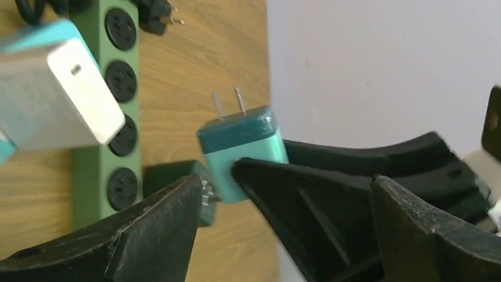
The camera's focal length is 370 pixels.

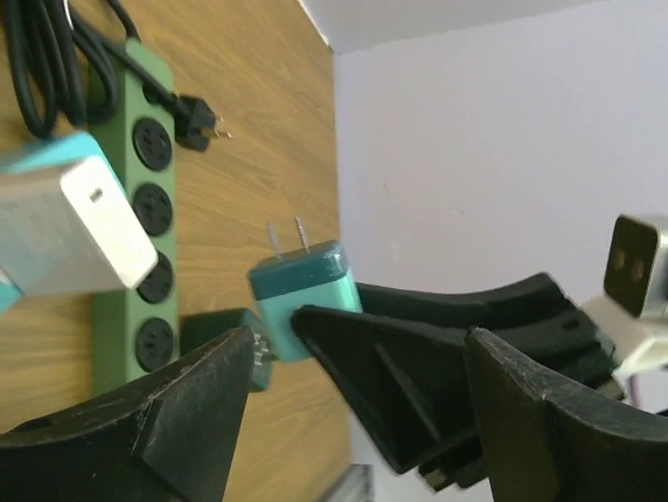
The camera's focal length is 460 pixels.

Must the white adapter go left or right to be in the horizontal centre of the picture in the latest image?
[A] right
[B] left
A
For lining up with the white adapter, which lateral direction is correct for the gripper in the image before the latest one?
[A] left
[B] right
A
